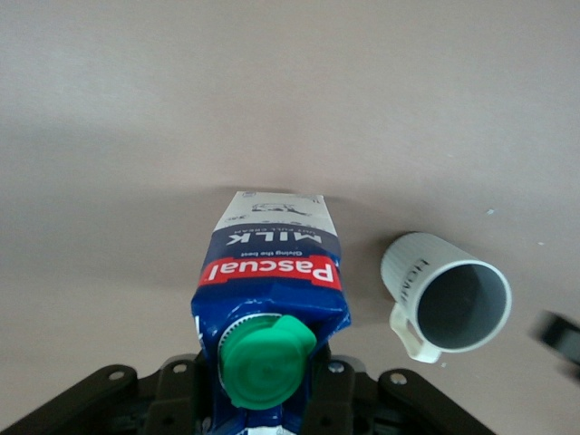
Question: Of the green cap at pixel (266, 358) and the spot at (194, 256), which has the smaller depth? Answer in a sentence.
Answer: When the green cap at pixel (266, 358) and the spot at (194, 256) are compared by distance to the camera, the closer is the green cap at pixel (266, 358).

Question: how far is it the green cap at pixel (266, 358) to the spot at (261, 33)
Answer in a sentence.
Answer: A straight line from the green cap at pixel (266, 358) to the spot at (261, 33) would be 29.2 centimeters long.

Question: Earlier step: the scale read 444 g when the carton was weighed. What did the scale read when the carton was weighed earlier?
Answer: The scale read 444 g.

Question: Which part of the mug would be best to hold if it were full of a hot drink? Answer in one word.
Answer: Handle

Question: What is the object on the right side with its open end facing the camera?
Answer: A white mug

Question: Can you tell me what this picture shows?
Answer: A robot gripper is at a blue and white Pascual milk carton with a green cap, with a white mug lying on its side nearby on a plain pale surface.

